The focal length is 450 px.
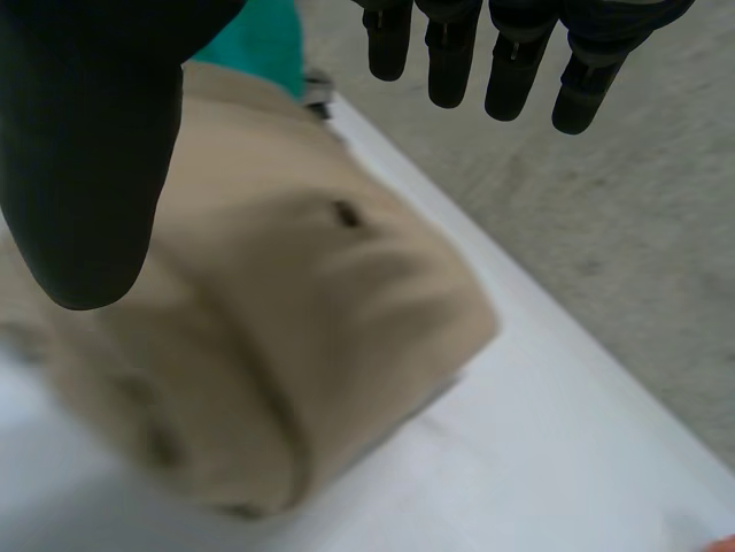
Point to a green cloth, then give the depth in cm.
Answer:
[262, 39], 48.0 cm

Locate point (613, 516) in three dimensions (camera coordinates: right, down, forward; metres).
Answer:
(0.169, 0.165, 0.303)

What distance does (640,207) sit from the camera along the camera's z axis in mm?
623

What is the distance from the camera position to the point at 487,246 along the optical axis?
0.682 meters

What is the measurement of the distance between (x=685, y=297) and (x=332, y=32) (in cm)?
76.4

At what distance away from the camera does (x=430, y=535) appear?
19.8cm

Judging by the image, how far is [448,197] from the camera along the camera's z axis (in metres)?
0.776

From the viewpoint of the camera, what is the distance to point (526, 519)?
0.245m

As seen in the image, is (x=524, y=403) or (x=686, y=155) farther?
(x=686, y=155)

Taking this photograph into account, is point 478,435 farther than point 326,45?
No

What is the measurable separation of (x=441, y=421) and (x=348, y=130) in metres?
0.522

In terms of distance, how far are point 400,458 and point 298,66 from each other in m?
0.438

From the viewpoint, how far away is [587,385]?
0.474 meters

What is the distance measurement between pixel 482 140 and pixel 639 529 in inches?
22.88

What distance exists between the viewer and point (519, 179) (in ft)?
2.331

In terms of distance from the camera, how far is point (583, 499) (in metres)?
0.296

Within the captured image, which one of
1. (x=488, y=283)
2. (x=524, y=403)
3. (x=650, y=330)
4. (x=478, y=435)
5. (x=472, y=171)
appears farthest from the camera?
(x=472, y=171)

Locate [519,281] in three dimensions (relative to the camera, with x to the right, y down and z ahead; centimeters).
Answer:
(22.1, 1.3, 64.0)
